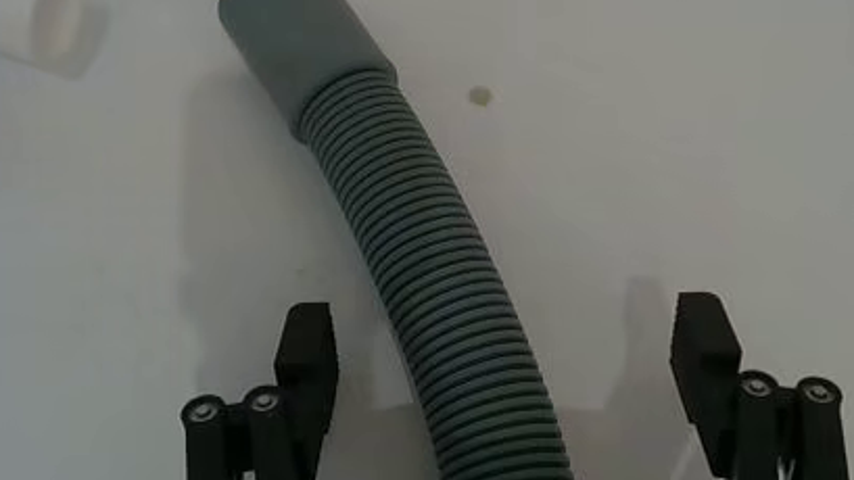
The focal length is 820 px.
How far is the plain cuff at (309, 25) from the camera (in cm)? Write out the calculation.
Physical size ≈ 2.6 cm
Edge pixels: (252, 66), (346, 0)
Size in pixels = √((346 − 252)² + (66 − 0)²) = 115 px
Depth = focal length × physical size / size in pixels = 820 × 2.6 / 115 = 18.5 cm
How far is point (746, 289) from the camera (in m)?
0.183
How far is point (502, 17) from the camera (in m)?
0.207
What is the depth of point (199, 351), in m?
0.165
